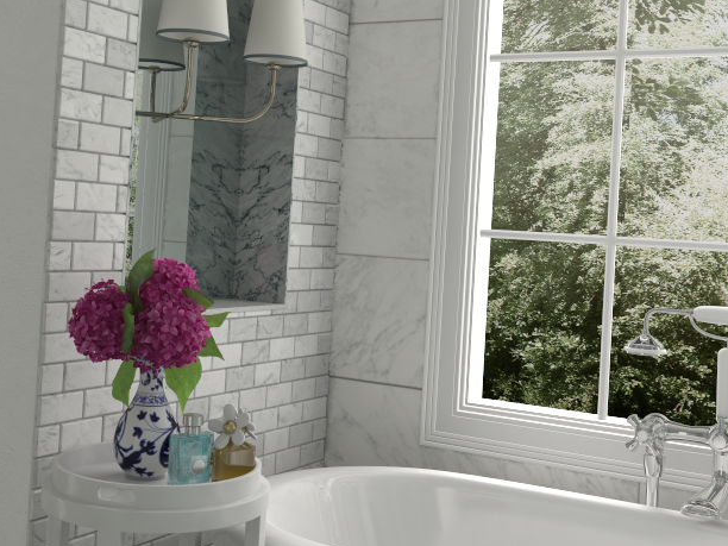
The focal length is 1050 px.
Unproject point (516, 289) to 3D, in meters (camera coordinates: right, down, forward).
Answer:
(1.22, 0.13, 8.44)

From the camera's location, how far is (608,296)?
9.63ft

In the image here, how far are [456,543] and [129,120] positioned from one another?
1.36m

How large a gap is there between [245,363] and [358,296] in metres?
0.50

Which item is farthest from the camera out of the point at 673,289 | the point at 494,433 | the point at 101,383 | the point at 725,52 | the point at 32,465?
the point at 673,289

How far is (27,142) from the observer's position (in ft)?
7.56

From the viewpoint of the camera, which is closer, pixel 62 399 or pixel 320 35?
pixel 62 399

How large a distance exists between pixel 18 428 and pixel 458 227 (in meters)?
1.39

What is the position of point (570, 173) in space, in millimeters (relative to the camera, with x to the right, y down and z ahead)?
(1613, -782, 8213)

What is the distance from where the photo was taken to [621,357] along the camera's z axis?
804 centimetres

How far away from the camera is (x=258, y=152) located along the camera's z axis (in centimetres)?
313

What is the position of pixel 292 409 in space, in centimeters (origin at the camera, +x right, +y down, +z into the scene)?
(-21, 40, 317)

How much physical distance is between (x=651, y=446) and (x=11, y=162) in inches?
64.6

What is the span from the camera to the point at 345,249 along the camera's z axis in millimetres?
3311

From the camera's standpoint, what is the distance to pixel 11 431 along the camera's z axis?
7.65 feet

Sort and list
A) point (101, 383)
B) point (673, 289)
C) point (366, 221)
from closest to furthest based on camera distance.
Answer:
point (101, 383)
point (366, 221)
point (673, 289)

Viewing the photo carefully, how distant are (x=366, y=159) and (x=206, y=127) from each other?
0.54 meters

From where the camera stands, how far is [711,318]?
103 inches

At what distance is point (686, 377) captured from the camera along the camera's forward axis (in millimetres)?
7809

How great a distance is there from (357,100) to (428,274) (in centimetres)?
60

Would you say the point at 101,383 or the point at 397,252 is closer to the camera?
the point at 101,383

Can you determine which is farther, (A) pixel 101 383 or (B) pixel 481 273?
(B) pixel 481 273

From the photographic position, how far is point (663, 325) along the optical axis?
25.9ft
